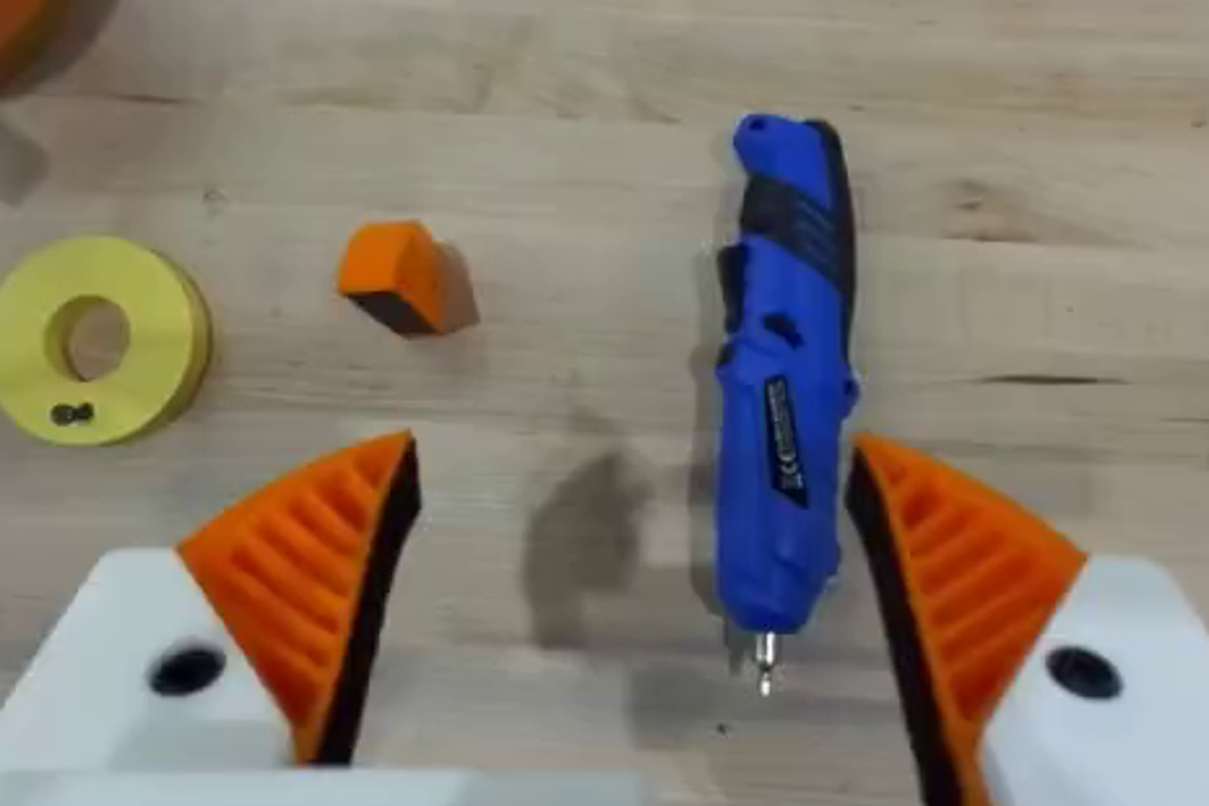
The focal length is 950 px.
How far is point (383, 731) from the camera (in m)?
0.39
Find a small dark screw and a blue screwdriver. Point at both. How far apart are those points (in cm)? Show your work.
Small dark screw: at (68, 414), depth ≈ 38.7 cm
Blue screwdriver: at (791, 258), depth ≈ 36.6 cm
Offset in the image plane ≈ 29.6 cm
Depth offset = 38.7 − 36.6 = 2.1 cm
Total distance = √(offset in the image plane² + depth offset²) = √(29.6² + 2.1²) = 29.7 cm
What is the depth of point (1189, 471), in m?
0.39
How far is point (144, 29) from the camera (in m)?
0.42
